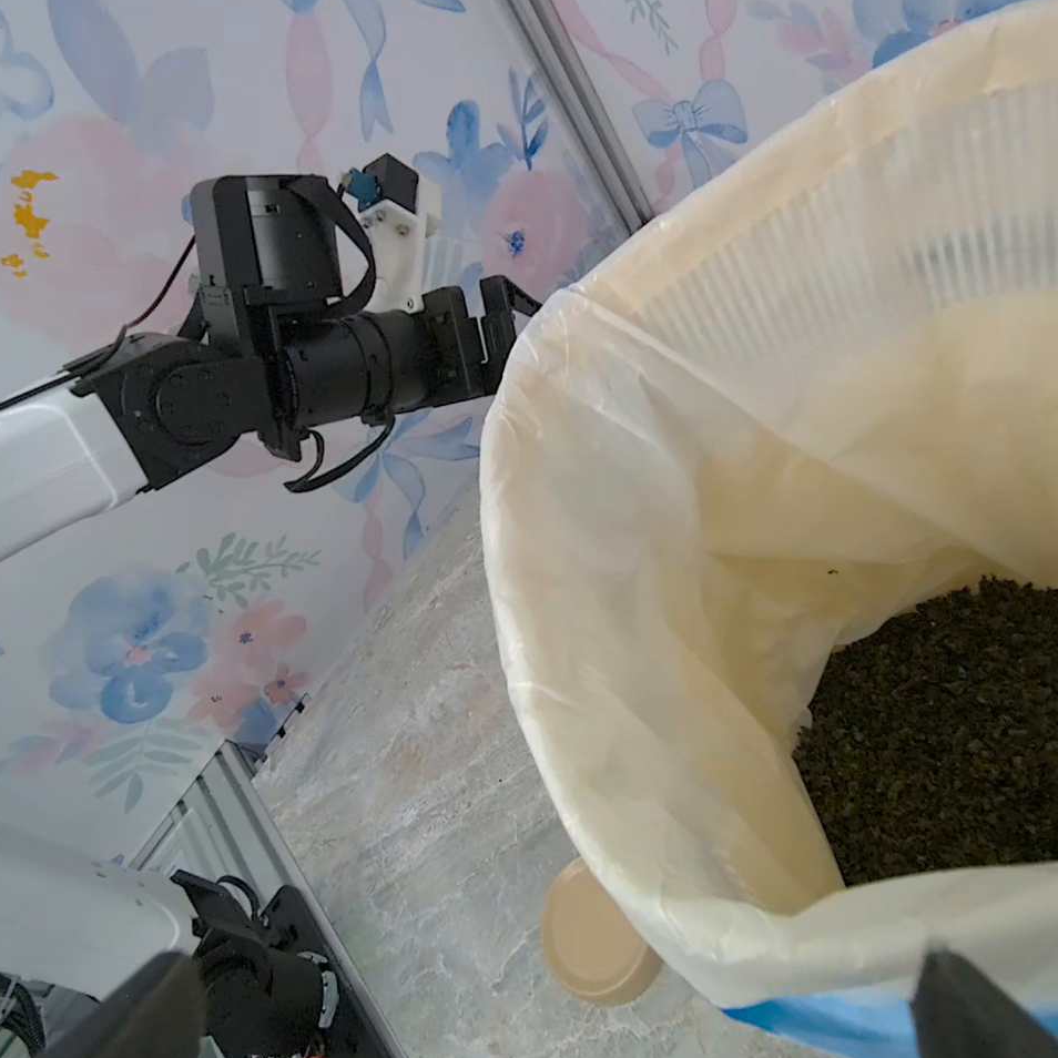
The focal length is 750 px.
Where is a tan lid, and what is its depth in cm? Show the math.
Position in the image: (596, 950)
Opposite edges: (547, 893), (632, 1000)
Size in pixels = sqrt((632 - 547)^2 + (1000 - 893)^2) = 137 px
True size: about 8.2 cm
Depth = focal length * true size / size in pixels = 750 * 8.2 / 137 = 44.9 cm
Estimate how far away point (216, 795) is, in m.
0.754
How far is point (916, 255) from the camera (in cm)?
30.5
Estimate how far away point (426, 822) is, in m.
0.599
